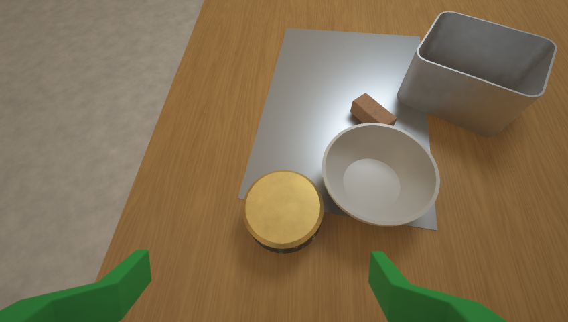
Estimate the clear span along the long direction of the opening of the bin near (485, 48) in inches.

~5.1 in.

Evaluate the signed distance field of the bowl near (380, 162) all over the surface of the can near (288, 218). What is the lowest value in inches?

~0.3 in.

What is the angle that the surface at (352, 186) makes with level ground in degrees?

~0 degrees.

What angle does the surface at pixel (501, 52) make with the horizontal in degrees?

~90 degrees.

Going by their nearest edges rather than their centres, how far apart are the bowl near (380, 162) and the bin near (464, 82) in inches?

~3.1 in.

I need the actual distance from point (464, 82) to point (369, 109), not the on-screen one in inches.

~4.1 in.

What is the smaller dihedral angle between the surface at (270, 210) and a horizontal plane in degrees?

~0 degrees.

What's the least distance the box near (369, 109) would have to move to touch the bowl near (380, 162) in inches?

~0.6 in.

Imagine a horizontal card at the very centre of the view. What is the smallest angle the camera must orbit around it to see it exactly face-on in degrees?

~29 degrees.

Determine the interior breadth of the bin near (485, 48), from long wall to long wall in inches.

~4.1 in.

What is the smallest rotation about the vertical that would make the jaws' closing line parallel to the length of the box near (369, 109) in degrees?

~54 degrees.

